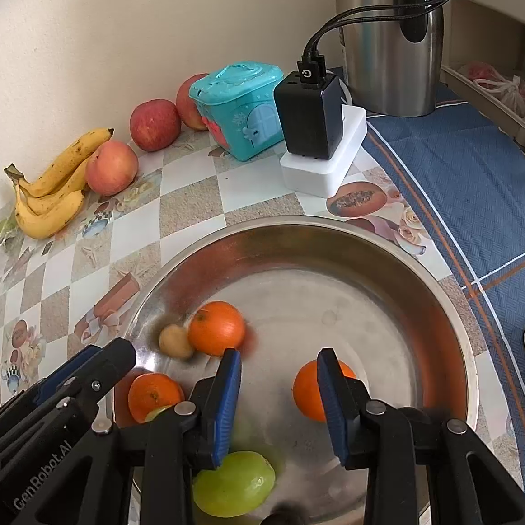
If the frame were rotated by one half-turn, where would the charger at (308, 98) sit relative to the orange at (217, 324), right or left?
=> Left
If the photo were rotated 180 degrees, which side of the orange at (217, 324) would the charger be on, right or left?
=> Left
